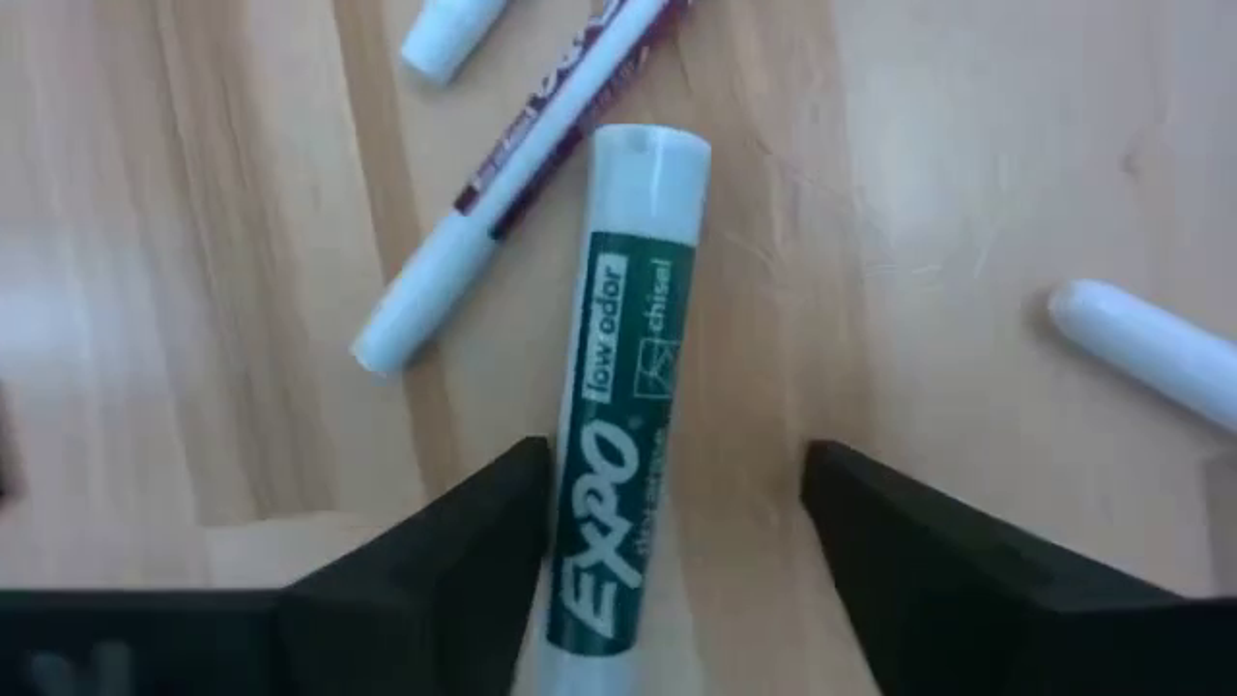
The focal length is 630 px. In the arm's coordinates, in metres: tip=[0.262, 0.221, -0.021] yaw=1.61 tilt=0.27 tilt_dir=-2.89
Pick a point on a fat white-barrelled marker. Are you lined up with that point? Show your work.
Fat white-barrelled marker: pixel (619, 408)
Going straight down, the gripper lands at: (680, 456)
Offset right in the image ≈ -0.008 m
Offset up in the image ≈ 0.014 m
Image right, in the arm's axes = (cos(yaw), sin(yaw)) = (cos(1.61), sin(1.61)) = (-0.039, 0.999)
Image up, in the arm's axes = (-sin(yaw), cos(yaw)) = (-0.999, -0.039)
Move = offset right · image right + offset up · image up = -0.008 · (-0.039, 0.999) + 0.014 · (-0.999, -0.039) = (-0.014, -0.009) m
New position = tip + move = (0.262, 0.221) + (-0.014, -0.009) = (0.248, 0.212) m
Distance to move = √((-0.014)² + (-0.009)²) = 0.017 m
Lined up (within 0.02 m)? 0.017 < 0.02, so yes
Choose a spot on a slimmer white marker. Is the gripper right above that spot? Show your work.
Slimmer white marker: pixel (513, 184)
Going straight down, the gripper lands at: (680, 456)
Offset right in the image ≈ -0.025 m
Offset up in the image ≈ 0.045 m
Image right, in the arm's axes = (cos(yaw), sin(yaw)) = (cos(1.61), sin(1.61)) = (-0.039, 0.999)
Image up, in the arm's axes = (-sin(yaw), cos(yaw)) = (-0.999, -0.039)
Move = offset right · image right + offset up · image up = -0.025 · (-0.039, 0.999) + 0.045 · (-0.999, -0.039) = (-0.044, -0.027) m
New position = tip + move = (0.262, 0.221) + (-0.044, -0.027) = (0.218, 0.194) m
Distance to move = √((-0.044)² + (-0.027)²) = 0.052 m
Lined up (within 0.02 m)? 0.052 ≥ 0.02, so no
